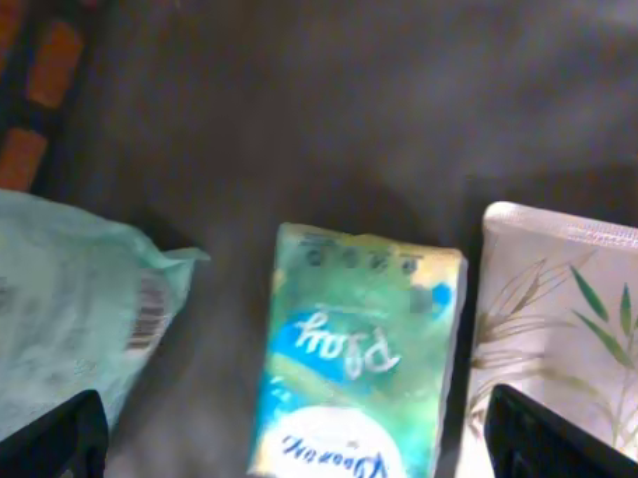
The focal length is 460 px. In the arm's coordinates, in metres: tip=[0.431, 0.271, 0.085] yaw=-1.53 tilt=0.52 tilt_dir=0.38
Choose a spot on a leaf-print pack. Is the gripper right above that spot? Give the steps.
Leaf-print pack: pixel (591, 348)
Where the gripper would land: (315, 380)
Gap right in the picture ≈ 0.070 m
Gap up in the picture ≈ 0.010 m
Picture right, in the arm's axes = (cos(yaw), sin(yaw)) = (cos(-1.53), sin(-1.53)) = (0.041, -0.999)
Picture up, in the arm's axes = (-sin(yaw), cos(yaw)) = (0.999, 0.041)
Move = gap right × picture right + gap up × picture up = 0.070 × (0.041, -0.999) + 0.010 × (0.999, 0.041) = (0.013, -0.070) m
Goal = tip + move = (0.431, 0.271) + (0.013, -0.070) = (0.444, 0.201) m
Distance to move = √(0.013² + (-0.070)²) = 0.071 m
Lined up (within 0.02 m)? 0.071 ≥ 0.02, so no
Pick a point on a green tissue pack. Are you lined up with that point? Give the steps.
Green tissue pack: pixel (361, 365)
Where the gripper would land: (315, 380)
Gap right in the picture ≈ 0.012 m
Gap up in the picture ≈ 0.005 m
Picture right, in the arm's axes = (cos(yaw), sin(yaw)) = (cos(-1.53), sin(-1.53)) = (0.041, -0.999)
Picture up, in the arm's axes = (-sin(yaw), cos(yaw)) = (0.999, 0.041)
Move = gap right × picture right + gap up × picture up = 0.012 × (0.041, -0.999) + 0.005 × (0.999, 0.041) = (0.005, -0.012) m
Goal = tip + move = (0.431, 0.271) + (0.005, -0.012) = (0.436, 0.259) m
Distance to move = √(0.005² + (-0.012)²) = 0.013 m
Lined up (within 0.02 m)? 0.013 < 0.02, so yes
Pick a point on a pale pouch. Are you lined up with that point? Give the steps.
Pale pouch: pixel (32, 336)
Where the gripper would land: (315, 380)
Gap right in the picture ≈ -0.071 m
Gap up in the picture ≈ 0.012 m
Picture right, in the arm's axes = (cos(yaw), sin(yaw)) = (cos(-1.53), sin(-1.53)) = (0.041, -0.999)
Picture up, in the arm's axes = (-sin(yaw), cos(yaw)) = (0.999, 0.041)
Move = gap right × picture right + gap up × picture up = -0.071 × (0.041, -0.999) + 0.012 × (0.999, 0.041) = (0.009, 0.071) m
Goal = tip + move = (0.431, 0.271) + (0.009, 0.071) = (0.440, 0.342) m
Distance to move = √(0.009² + 0.071²) = 0.072 m
Lined up (within 0.02 m)? 0.072 ≥ 0.02, so no
